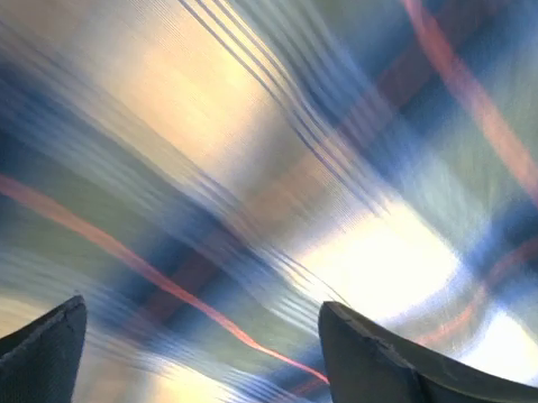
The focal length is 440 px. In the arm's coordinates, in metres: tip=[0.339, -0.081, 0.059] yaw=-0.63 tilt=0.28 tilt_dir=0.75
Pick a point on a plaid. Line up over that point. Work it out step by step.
Plaid: pixel (213, 158)
Spot straight below the gripper: (202, 239)
Offset right in the picture ≈ 0.004 m
Offset up in the picture ≈ 0.037 m
Picture right, in the arm's axes = (cos(yaw), sin(yaw)) = (cos(-0.63), sin(-0.63)) = (0.808, -0.589)
Picture up, in the arm's axes = (-sin(yaw), cos(yaw)) = (0.589, 0.808)
Move = offset right · picture right + offset up · picture up = 0.004 · (0.808, -0.589) + 0.037 · (0.589, 0.808) = (0.025, 0.028) m
New position = tip + move = (0.339, -0.081) + (0.025, 0.028) = (0.364, -0.053) m
Length of the move = √(0.025² + 0.028²) = 0.038 m
Lined up before moving (within 0.02 m)? 0.038 ≥ 0.02, so no
